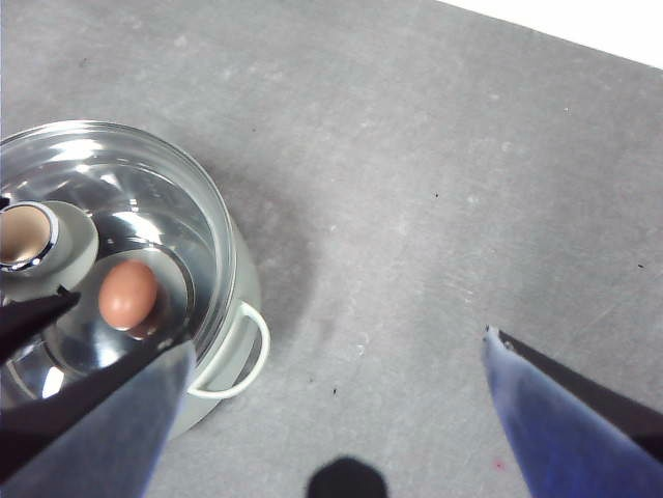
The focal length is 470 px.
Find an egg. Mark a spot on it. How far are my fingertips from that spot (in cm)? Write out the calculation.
Where the fingertips would meet: pixel (339, 337), depth ≈ 13.4 cm
Egg: pixel (127, 294), depth ≈ 38.3 cm
Forward = object depth - fingertip depth = 38.3 - 13.4 = 24.9 cm
Right of the fingertips ≈ -17.3 cm
Down from the fingertips ≈ 1.2 cm
Straight-line distance = √(forward² + right² + down²) = √(24.9² + (-17.3)² + 1.2²) = 30.3 cm
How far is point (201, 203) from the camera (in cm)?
35.9
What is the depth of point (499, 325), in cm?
46.5
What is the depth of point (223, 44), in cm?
59.4
